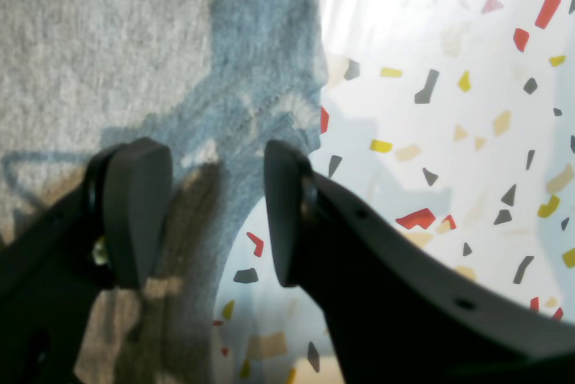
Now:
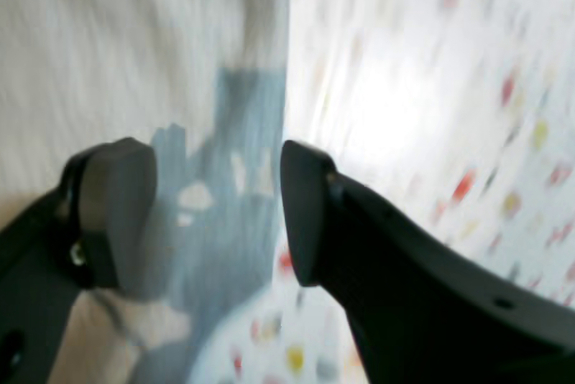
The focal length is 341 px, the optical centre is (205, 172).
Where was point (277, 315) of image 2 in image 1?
hidden
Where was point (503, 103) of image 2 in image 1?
out of view
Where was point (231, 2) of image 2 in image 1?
out of view
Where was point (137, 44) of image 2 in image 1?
out of view
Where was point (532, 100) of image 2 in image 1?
out of view
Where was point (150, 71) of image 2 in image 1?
out of view
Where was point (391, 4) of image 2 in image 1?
out of view
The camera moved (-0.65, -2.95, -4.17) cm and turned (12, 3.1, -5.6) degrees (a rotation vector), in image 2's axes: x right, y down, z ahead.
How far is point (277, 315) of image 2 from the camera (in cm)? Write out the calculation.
Match in image 1: hidden, so can't triangulate
Depth ~ 18.9 cm
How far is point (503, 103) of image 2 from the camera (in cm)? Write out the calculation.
Match in image 1: out of view, so can't triangulate
Depth ~ 20.7 cm
